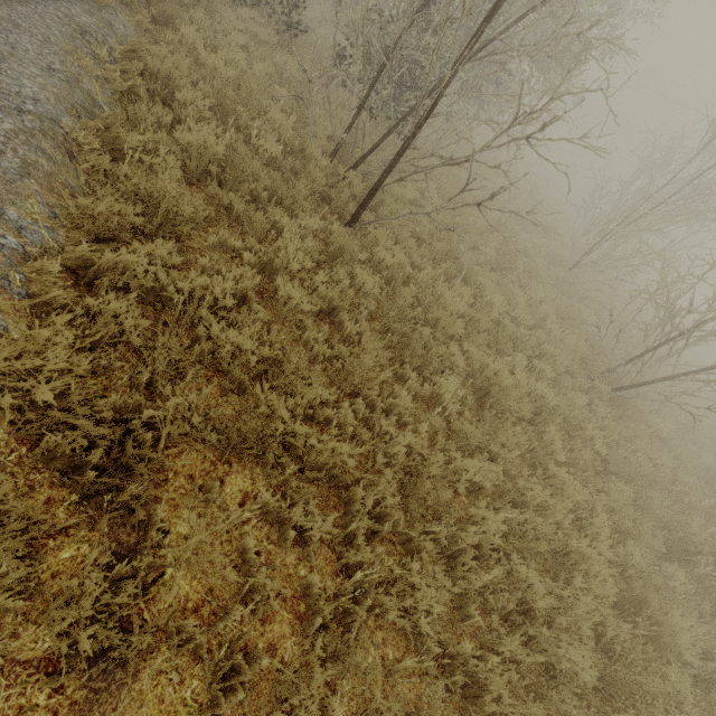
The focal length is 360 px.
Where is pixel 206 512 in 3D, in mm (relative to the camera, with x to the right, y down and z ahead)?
(-1212, 1238, 2861)

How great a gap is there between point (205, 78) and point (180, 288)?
486cm

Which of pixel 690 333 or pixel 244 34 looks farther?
pixel 244 34

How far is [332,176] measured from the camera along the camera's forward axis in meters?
6.54

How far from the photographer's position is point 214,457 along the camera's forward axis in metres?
3.13

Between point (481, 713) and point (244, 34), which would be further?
point (244, 34)

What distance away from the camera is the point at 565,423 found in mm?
6594

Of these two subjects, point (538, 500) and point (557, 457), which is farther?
point (557, 457)

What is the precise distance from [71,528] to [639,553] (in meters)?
7.12

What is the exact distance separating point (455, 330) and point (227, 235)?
3.68 meters

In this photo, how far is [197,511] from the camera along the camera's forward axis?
283cm

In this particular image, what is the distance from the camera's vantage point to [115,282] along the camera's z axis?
10.6 ft

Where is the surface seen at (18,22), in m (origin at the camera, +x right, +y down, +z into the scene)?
(-3.72, -3.67, 3.93)

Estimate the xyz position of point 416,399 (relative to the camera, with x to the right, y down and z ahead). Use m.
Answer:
(0.84, 0.60, 5.11)

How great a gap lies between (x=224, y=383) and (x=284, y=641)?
6.99 ft

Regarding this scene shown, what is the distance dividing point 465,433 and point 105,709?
4.25m

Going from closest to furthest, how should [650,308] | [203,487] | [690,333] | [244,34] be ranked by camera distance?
[203,487]
[690,333]
[244,34]
[650,308]

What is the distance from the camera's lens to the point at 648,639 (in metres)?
4.96

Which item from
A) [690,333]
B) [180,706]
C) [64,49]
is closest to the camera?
[180,706]

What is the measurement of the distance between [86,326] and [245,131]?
466cm

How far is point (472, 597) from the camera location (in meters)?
3.53

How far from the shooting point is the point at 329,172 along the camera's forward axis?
6688 millimetres

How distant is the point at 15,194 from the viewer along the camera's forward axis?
9.56ft
